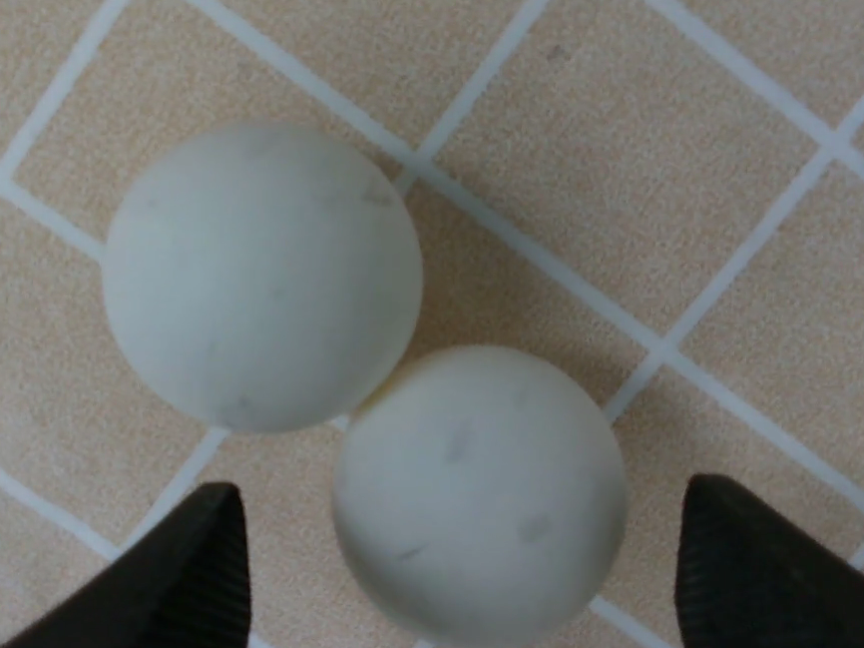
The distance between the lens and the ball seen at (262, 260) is 101 millimeters.
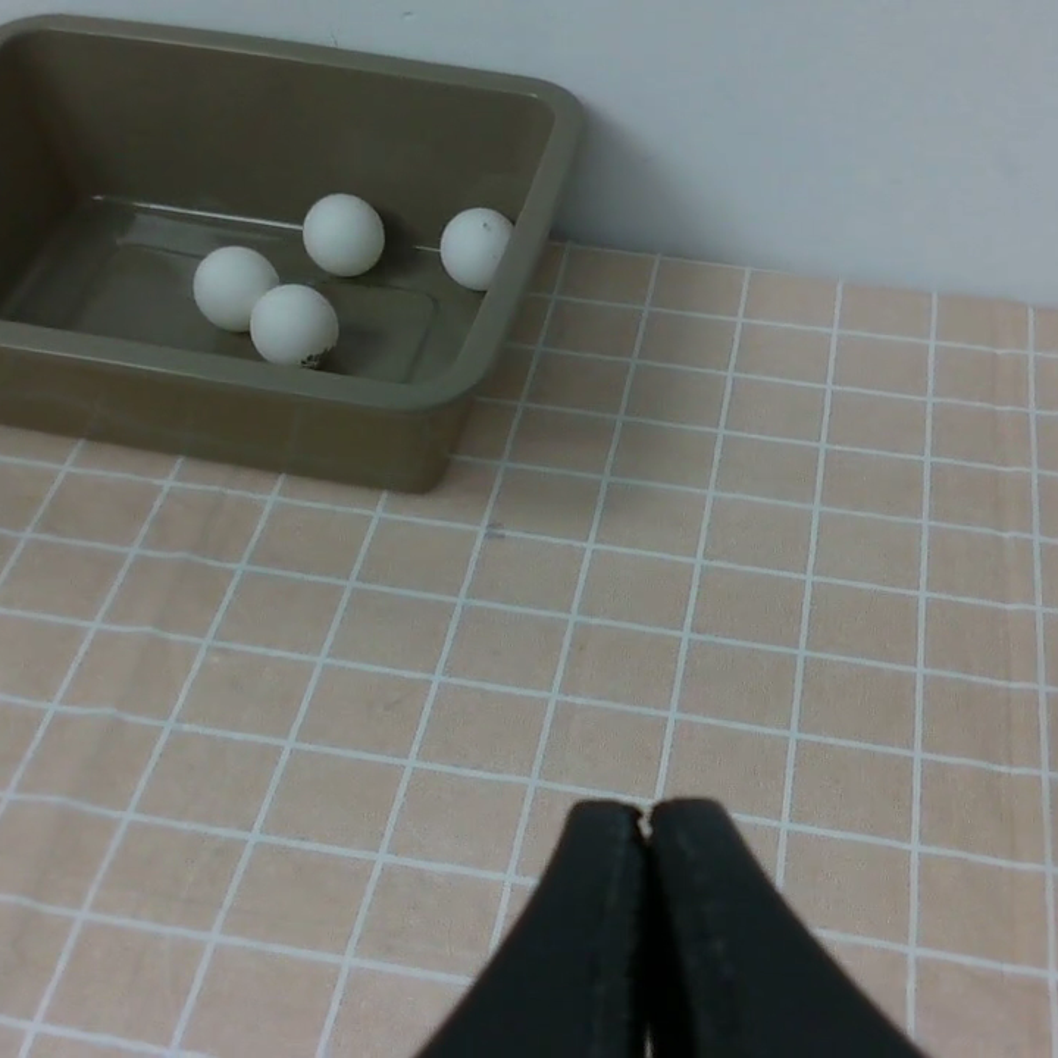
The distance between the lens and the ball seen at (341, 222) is 650 millimeters.
